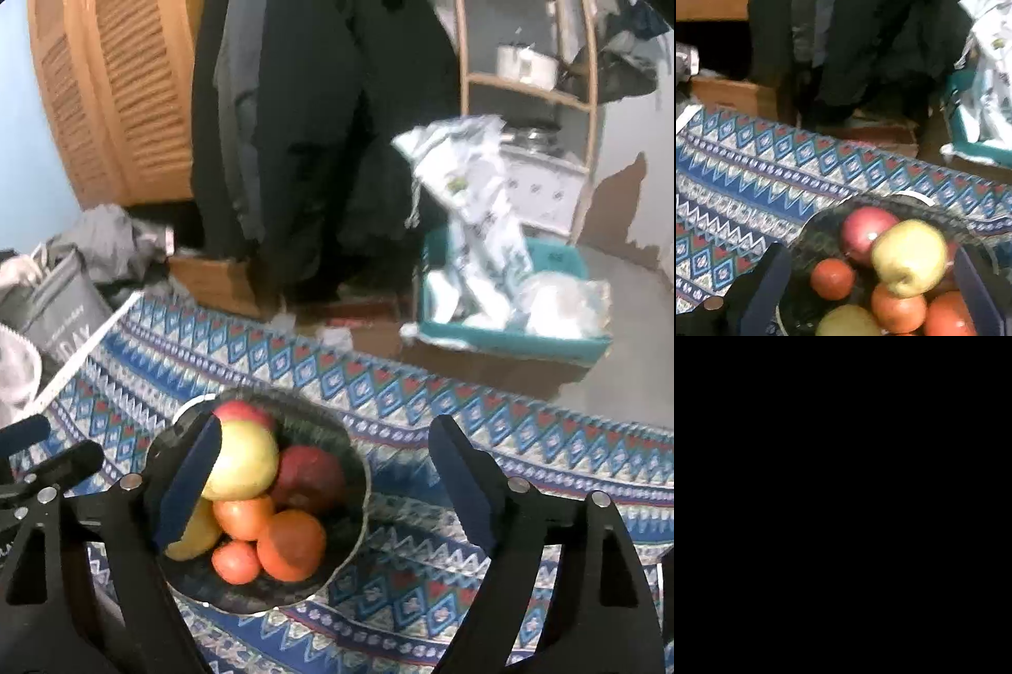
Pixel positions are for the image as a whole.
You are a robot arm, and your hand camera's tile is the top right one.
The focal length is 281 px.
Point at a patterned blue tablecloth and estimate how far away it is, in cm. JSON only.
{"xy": [699, 203], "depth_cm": 33.6}
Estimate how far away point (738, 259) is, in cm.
30.6
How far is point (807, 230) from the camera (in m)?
0.30
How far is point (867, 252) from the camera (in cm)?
28.3
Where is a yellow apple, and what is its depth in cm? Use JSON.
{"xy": [910, 258], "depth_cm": 21.9}
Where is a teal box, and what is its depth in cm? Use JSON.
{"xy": [1009, 139], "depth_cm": 57.1}
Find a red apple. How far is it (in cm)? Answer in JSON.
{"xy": [866, 232], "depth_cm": 28.5}
